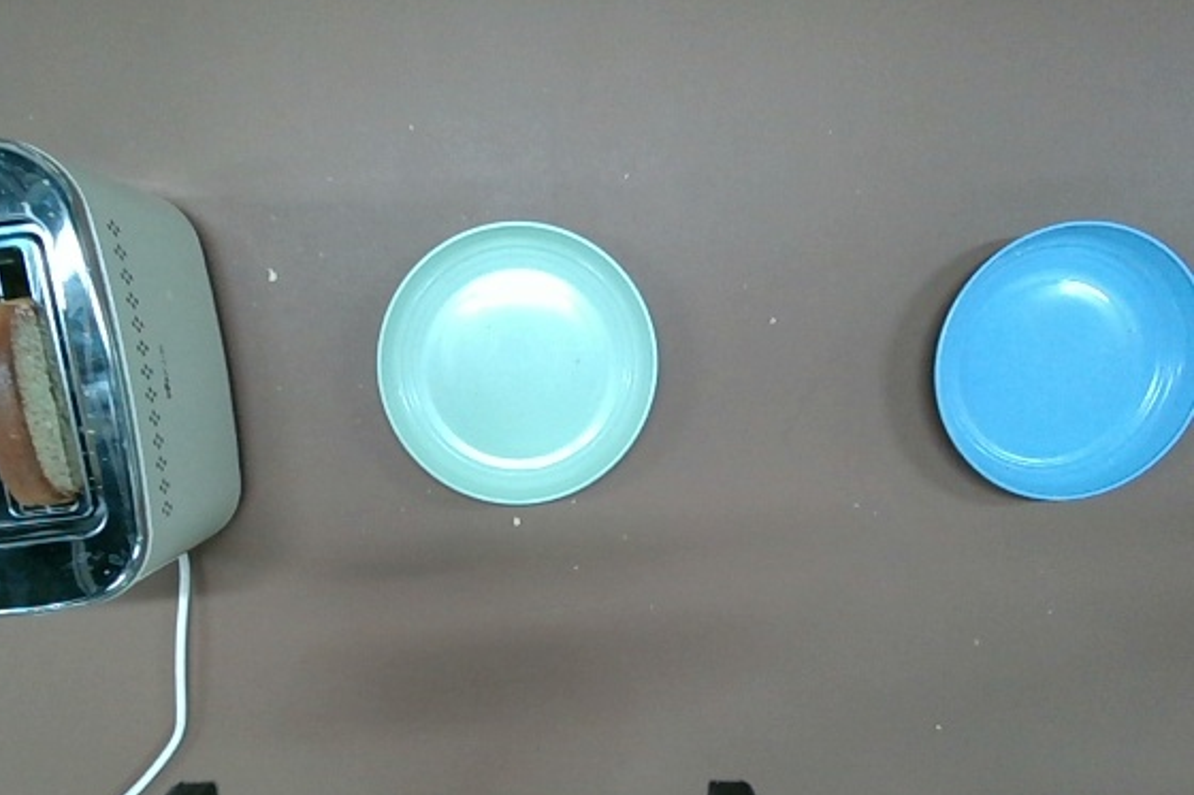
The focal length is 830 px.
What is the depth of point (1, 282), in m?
0.439
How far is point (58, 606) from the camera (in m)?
0.456
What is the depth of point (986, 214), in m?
0.591
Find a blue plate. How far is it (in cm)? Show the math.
Pixel: (1062, 380)
Endpoints: (1065, 224), (1065, 497)
Apparent size = 497 - 224 = 273 px
Physical size ≈ 19.6 cm
Depth = focal length × physical size / apparent size = 830 × 19.6 / 273 = 59.6 cm
